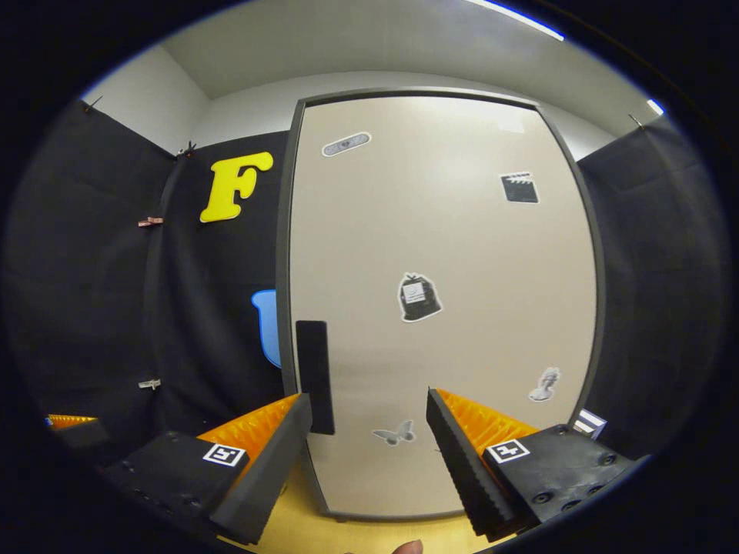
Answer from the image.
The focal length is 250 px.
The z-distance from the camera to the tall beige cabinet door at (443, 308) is 22.8 cm.
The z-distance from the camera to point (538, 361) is 20.4 cm.
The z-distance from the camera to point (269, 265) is 64.4 cm.
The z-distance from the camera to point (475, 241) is 22.7 cm.
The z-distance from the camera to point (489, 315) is 22.0 cm.
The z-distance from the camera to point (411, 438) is 22.1 cm.
